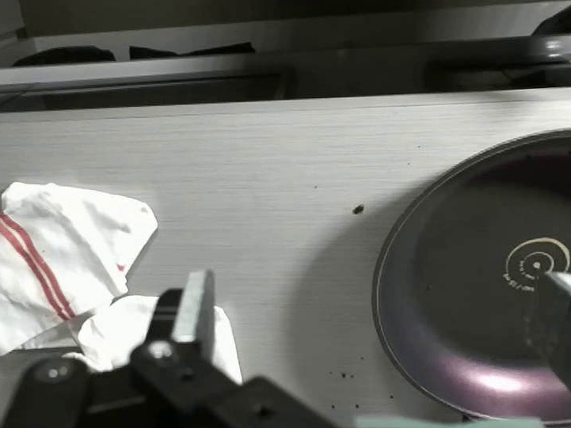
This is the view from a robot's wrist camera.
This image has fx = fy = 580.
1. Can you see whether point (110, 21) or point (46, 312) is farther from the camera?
Point (110, 21)
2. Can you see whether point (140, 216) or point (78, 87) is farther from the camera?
Point (78, 87)
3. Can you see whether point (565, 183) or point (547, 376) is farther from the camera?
Point (547, 376)
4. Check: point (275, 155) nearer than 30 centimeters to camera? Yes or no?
No
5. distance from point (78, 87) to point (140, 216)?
About 52.0 centimeters
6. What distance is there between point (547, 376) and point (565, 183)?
About 22.1 centimeters
